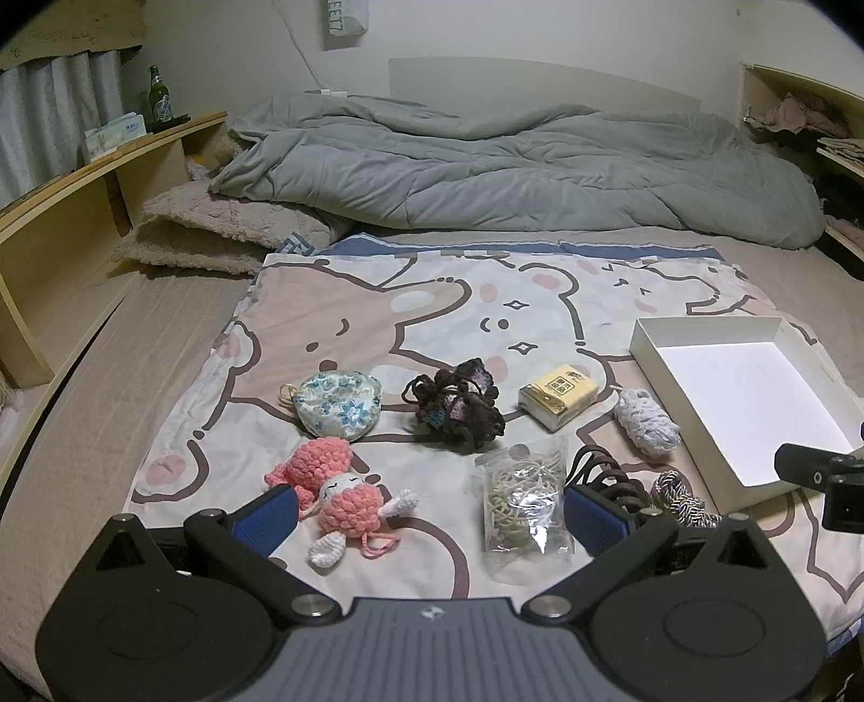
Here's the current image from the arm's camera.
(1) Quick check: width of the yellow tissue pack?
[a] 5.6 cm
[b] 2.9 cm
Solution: [a]
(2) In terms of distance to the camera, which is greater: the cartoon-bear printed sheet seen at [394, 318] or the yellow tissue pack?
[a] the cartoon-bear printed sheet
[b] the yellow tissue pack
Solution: [a]
